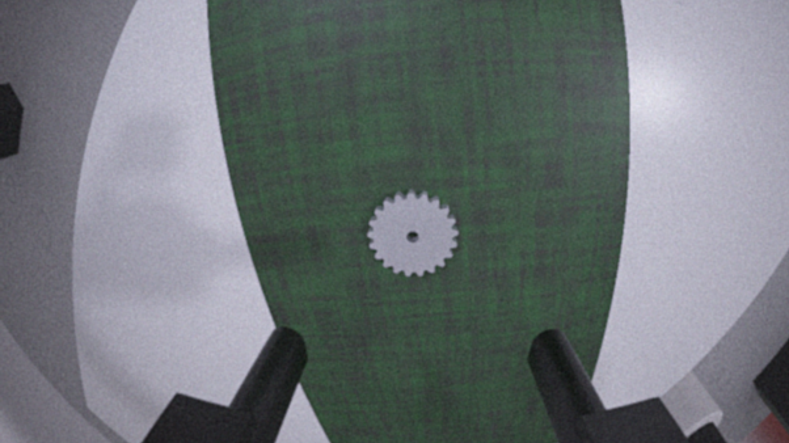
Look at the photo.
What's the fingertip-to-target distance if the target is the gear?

The distance from the fingertips to the gear is 0.100 meters.

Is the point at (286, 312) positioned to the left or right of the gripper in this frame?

The lateral correction needed for the point at (286, 312) is to the left.

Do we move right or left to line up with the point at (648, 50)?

The point at (648, 50) lies to the gripper's right.

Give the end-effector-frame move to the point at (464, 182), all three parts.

Relative to the gripper's fingertips, the point at (464, 182) is positioned 0.025 meters right, 0.026 meters up and 0.106 meters forward.

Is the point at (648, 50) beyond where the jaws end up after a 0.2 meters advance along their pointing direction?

no

